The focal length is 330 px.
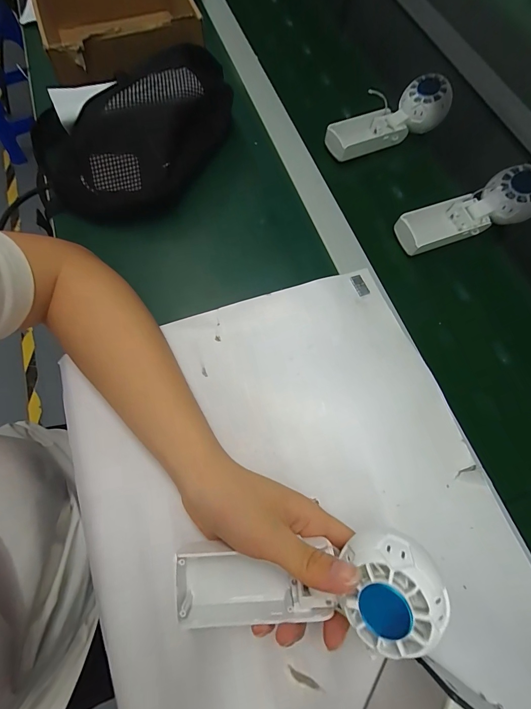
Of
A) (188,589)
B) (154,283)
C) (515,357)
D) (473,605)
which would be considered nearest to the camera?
(188,589)

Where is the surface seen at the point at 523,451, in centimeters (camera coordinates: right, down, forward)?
(24.5, 9.2, 32.8)

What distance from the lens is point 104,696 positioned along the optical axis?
41.9 cm

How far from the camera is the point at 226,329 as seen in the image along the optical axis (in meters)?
0.342

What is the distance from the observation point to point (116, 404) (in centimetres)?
27.1

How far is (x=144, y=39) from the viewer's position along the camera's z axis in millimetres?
391

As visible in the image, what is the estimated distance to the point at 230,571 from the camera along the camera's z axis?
25.2 centimetres

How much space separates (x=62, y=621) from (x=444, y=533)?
15.68 inches

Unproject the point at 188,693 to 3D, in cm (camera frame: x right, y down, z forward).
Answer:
(-5.6, 24.2, 24.3)

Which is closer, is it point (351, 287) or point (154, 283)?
point (351, 287)

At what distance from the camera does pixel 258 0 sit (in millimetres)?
567

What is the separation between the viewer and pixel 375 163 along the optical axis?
17.71 inches

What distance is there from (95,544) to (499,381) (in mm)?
407

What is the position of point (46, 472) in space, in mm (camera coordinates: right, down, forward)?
(-223, 117, 329)

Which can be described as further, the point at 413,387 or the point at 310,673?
the point at 413,387

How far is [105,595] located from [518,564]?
332mm

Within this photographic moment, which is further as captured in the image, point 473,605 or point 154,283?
point 154,283

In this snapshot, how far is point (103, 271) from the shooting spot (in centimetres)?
28.6

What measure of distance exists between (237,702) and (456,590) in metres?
0.185

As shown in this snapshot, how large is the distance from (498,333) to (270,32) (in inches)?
27.24

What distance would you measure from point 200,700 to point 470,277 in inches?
18.35

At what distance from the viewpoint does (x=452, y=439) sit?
0.999ft

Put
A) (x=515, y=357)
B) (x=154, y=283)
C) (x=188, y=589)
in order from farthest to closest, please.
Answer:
1. (x=154, y=283)
2. (x=515, y=357)
3. (x=188, y=589)
